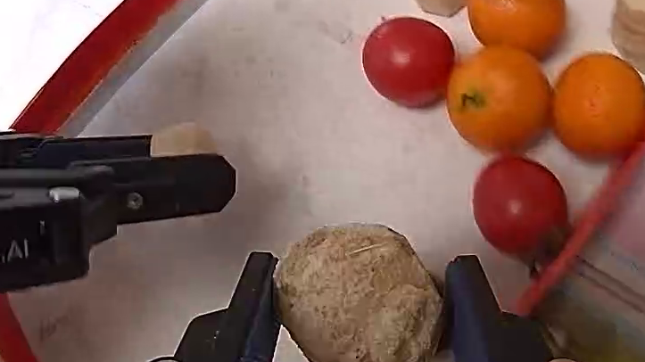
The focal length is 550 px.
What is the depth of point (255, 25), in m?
0.243
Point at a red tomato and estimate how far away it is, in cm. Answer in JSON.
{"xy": [407, 55], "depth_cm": 18.7}
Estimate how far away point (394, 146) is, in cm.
20.1
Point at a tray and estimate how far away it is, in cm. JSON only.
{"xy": [243, 39], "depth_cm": 24.1}
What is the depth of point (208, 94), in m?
0.232
